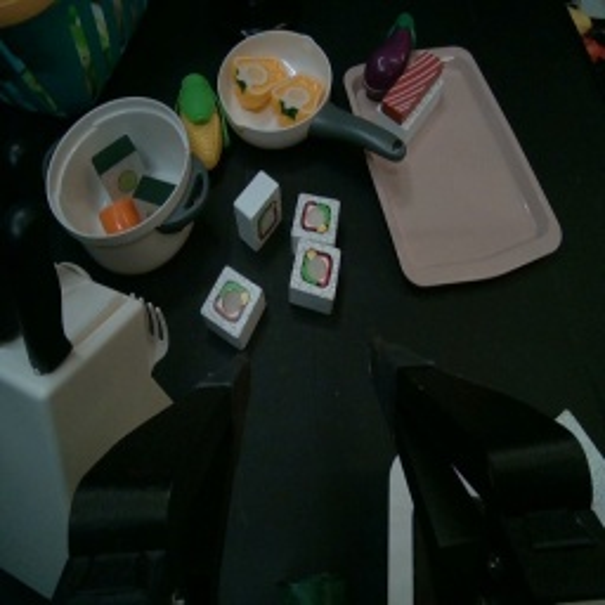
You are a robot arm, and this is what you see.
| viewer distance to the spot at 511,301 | 13.1 inches |
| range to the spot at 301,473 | 11.1 inches |
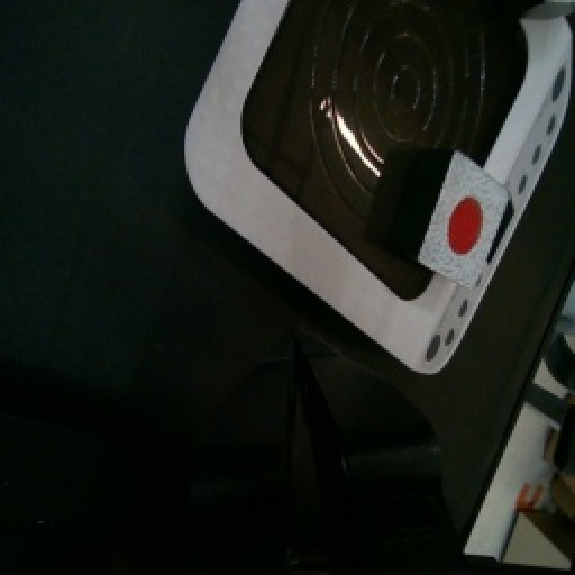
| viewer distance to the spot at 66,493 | 5.8 inches |
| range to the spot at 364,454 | 2.8 inches |
